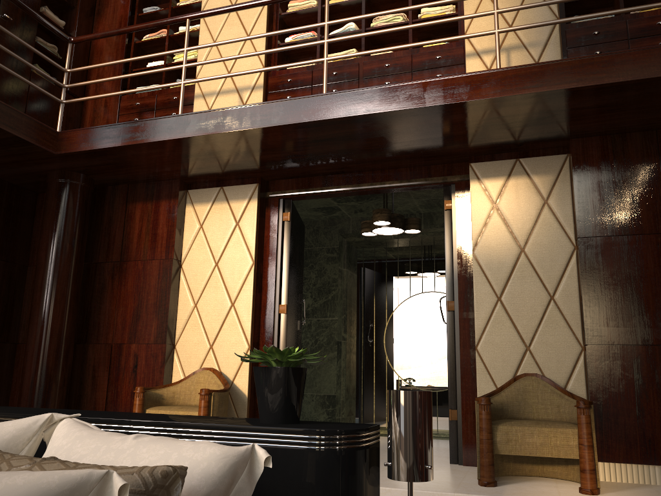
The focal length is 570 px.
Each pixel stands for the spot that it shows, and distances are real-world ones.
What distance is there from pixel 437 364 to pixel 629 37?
311 cm

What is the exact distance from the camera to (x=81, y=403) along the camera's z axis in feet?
13.5

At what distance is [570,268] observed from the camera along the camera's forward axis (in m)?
3.35

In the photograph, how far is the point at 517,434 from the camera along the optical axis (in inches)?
112

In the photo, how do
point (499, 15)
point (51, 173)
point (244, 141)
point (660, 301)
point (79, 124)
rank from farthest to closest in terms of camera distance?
point (79, 124) > point (51, 173) > point (499, 15) > point (244, 141) > point (660, 301)

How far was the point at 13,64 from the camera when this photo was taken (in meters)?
4.30

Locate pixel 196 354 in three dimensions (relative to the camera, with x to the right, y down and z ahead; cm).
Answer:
(-94, 75, 402)

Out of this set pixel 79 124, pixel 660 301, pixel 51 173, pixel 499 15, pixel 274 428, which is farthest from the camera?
pixel 79 124

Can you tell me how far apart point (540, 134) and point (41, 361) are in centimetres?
354

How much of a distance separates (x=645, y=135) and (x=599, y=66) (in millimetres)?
725

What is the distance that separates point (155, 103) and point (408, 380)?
3339 mm

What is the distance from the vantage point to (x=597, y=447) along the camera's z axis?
3037mm

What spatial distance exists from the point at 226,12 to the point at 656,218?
9.44 ft

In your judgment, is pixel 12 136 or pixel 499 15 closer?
pixel 12 136

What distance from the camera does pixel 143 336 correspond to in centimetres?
408

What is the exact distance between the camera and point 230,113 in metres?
3.46

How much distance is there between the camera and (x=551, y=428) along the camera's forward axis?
9.22 feet

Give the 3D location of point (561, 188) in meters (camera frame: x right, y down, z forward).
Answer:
(1.40, -0.36, 3.47)

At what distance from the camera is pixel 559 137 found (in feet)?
11.2

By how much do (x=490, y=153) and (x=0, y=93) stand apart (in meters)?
3.51

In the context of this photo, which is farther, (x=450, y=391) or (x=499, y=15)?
(x=499, y=15)

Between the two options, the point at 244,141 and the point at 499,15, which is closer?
the point at 244,141

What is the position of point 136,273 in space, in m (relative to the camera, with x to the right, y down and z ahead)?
(-1.43, 0.19, 4.21)
